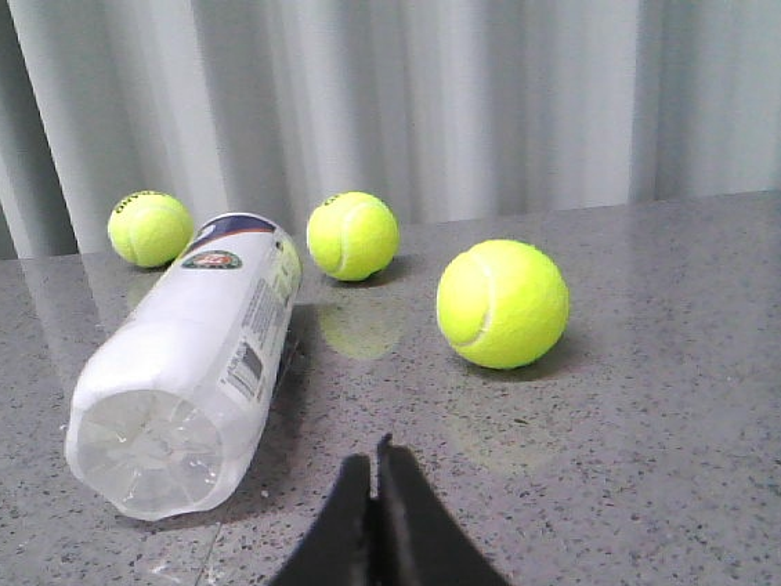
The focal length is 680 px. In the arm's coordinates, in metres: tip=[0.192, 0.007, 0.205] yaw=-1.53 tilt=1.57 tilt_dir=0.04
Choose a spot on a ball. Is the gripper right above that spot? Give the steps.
Ball: pixel (502, 303)
Where the gripper would land: below the image
Offset right in the image ~ 0.055 m
Offset up in the image ~ 0.209 m
Image right, in the arm's axes = (cos(yaw), sin(yaw)) = (cos(-1.53), sin(-1.53)) = (0.041, -0.999)
Image up, in the arm's axes = (-sin(yaw), cos(yaw)) = (0.999, 0.041)
Move = offset right * image right + offset up * image up = 0.055 * (0.041, -0.999) + 0.209 * (0.999, 0.041) = (0.211, -0.046) m
Target = tip + move = (0.192, 0.007) + (0.211, -0.046) = (0.403, -0.039) m
Distance to move = sqrt(0.211**2 + (-0.046)**2) = 0.216 m
Lined up (within 0.02 m)? 0.216 >= 0.02, so no
